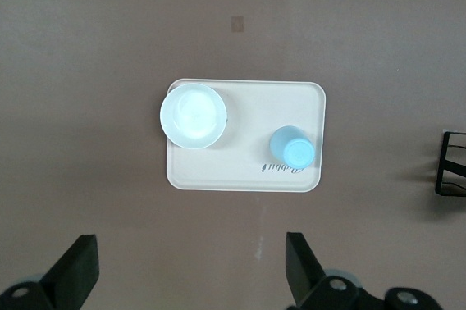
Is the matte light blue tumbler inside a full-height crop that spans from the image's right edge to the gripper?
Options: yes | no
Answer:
yes
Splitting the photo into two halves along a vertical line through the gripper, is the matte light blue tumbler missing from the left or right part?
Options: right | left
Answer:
left
